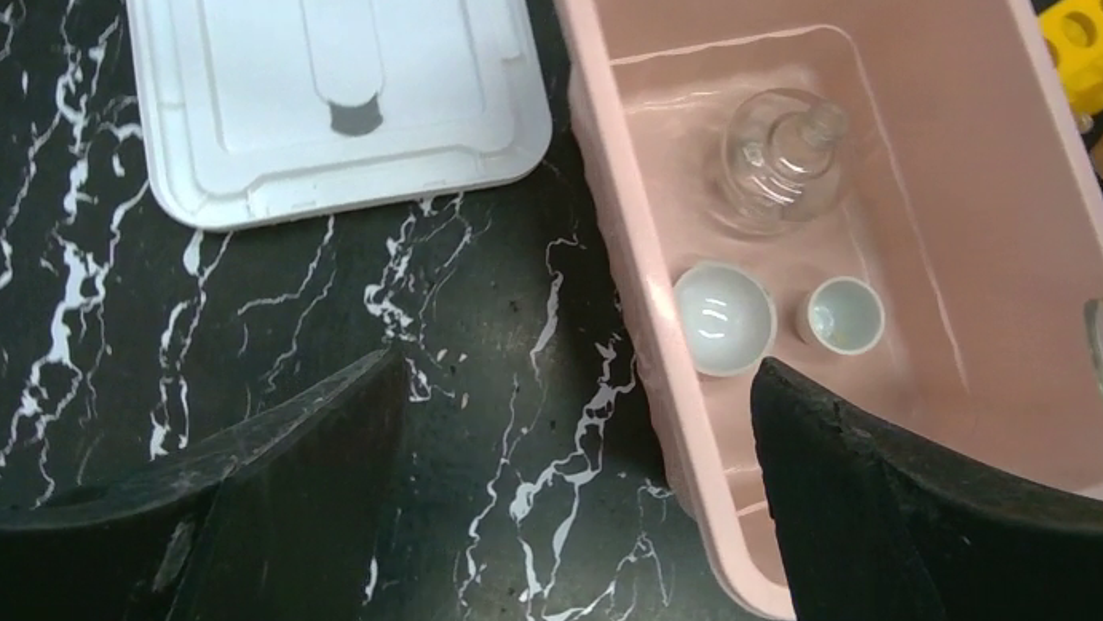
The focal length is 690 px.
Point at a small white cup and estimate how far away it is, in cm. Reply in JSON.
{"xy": [838, 321], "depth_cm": 39.6}
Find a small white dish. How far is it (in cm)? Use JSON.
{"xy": [725, 307], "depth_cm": 39.4}
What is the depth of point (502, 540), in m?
0.372
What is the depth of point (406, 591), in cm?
36.1
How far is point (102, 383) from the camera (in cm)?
35.6
